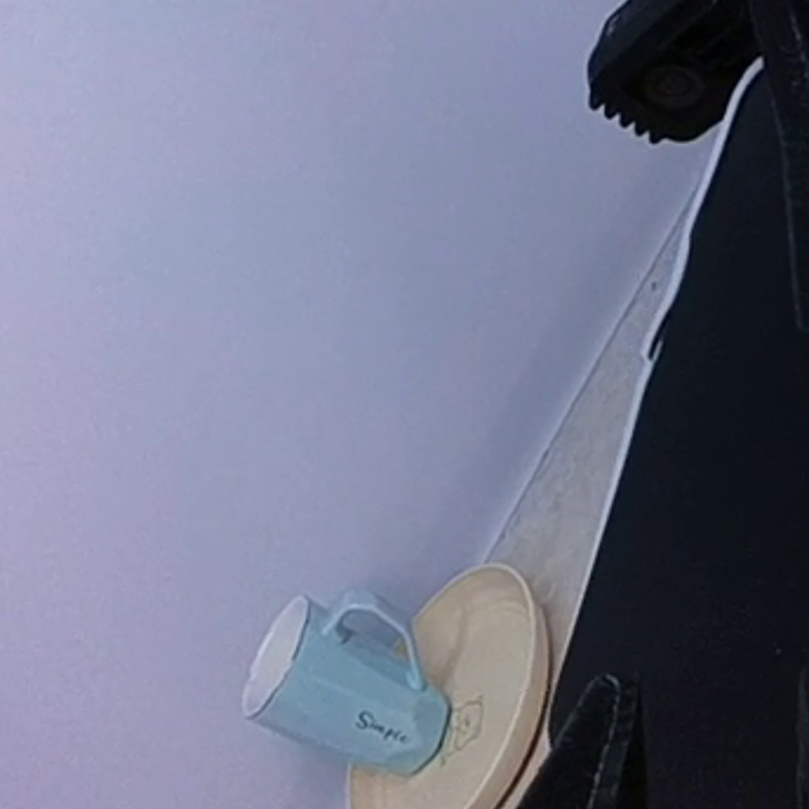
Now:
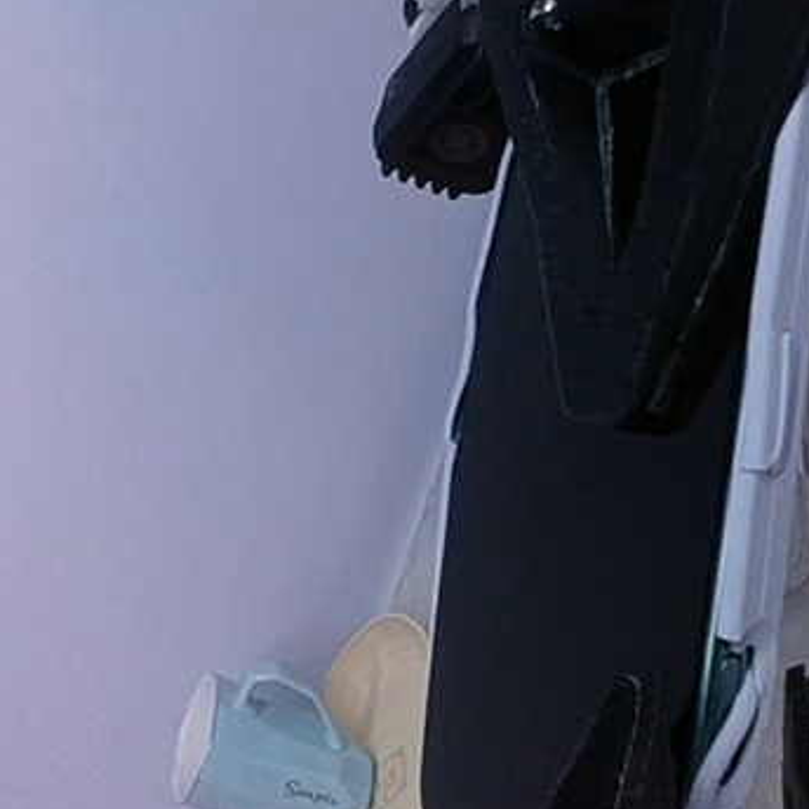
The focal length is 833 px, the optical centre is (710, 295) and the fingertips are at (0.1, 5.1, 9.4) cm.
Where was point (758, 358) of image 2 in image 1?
out of view
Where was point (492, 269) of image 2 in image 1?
[713, 199]
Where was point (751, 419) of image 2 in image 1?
out of view
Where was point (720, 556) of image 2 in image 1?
out of view
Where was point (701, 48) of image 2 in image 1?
out of view
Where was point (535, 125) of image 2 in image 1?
[794, 56]
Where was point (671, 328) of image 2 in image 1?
out of view
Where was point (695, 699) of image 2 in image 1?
out of view
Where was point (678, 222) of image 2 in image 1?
out of view
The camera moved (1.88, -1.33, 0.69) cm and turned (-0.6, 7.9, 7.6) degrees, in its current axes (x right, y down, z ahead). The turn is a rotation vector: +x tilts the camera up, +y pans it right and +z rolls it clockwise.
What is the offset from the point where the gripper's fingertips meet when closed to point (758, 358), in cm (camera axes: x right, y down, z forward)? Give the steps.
In image 1: out of view, so can't triangulate
Estimated depth ~ 10.2 cm
Right of the camera = (x - centre x) * depth / focal length = (758 - 710) * 10.2 / 833 = 0.6 cm
Down from the camera = (y - centre y) * depth / focal length = (358 - 295) * 10.2 / 833 = 0.8 cm
From the fingertips = (right, down, depth) - fingertips = (0.6, 0.8, 10.2) - (0.1, 5.1, 9.4) = (0.5, -4.3, 0.8) cm
Between the fingers? no
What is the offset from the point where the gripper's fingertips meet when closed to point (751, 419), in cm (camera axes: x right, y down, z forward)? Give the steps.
In image 1: out of view, so can't triangulate
Estimated depth ~ 10.0 cm
Right of the camera = (x - centre x) * depth / focal length = (751 - 710) * 10.0 / 833 = 0.5 cm
Down from the camera = (y - centre y) * depth / focal length = (419 - 295) * 10.0 / 833 = 1.5 cm
From the fingertips = (right, down, depth) - fingertips = (0.5, 1.5, 10.0) - (0.1, 5.1, 9.4) = (0.4, -3.6, 0.6) cm
Between the fingers? no
